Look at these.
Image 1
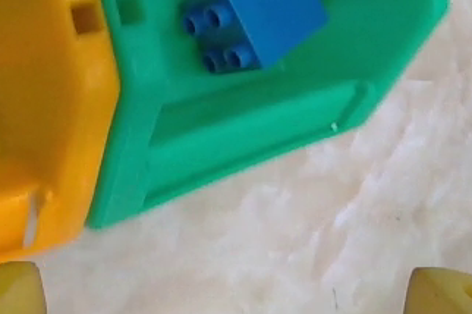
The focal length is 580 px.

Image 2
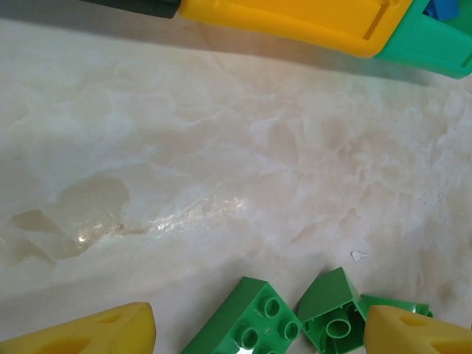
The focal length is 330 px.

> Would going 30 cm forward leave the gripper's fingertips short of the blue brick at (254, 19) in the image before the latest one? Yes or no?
No.
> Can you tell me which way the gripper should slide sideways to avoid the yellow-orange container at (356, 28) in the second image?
Left.
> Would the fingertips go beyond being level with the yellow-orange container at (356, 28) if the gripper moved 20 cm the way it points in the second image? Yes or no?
Yes.
